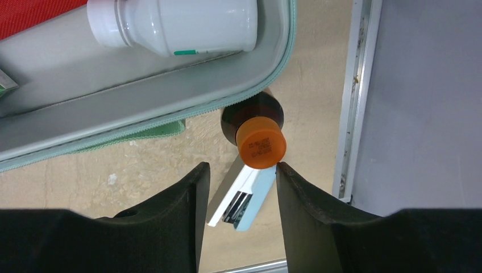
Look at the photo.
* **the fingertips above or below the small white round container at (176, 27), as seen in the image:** below
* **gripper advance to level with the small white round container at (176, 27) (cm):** 6.1
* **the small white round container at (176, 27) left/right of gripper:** left
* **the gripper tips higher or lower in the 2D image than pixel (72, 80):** lower
